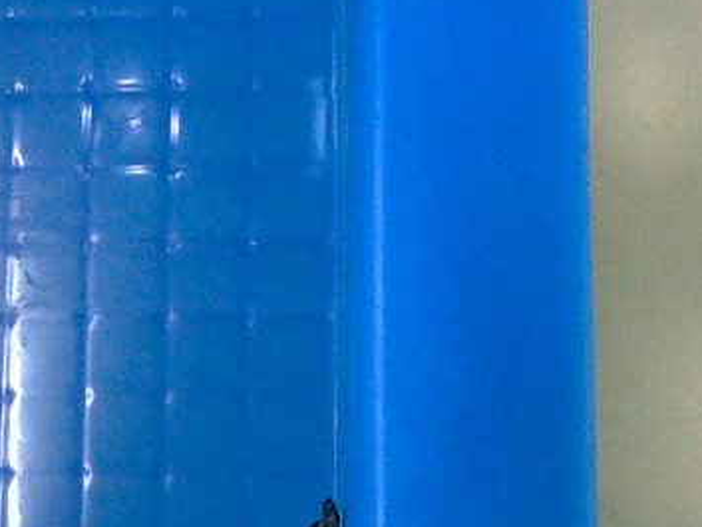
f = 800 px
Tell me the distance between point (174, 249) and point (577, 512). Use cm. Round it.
17 cm.
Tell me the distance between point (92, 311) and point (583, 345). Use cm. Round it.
17 cm.
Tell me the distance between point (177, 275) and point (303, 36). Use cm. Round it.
8 cm.
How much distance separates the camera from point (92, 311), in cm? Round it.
21 cm.
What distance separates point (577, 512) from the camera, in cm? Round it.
6 cm.
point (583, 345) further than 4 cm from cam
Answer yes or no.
Yes.
